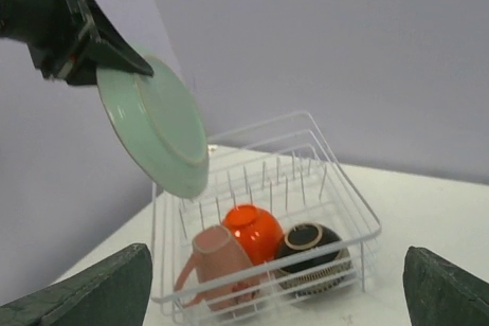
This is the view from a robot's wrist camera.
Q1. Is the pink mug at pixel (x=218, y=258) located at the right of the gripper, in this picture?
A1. No.

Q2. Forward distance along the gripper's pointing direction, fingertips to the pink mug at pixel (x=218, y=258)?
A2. 234 mm.

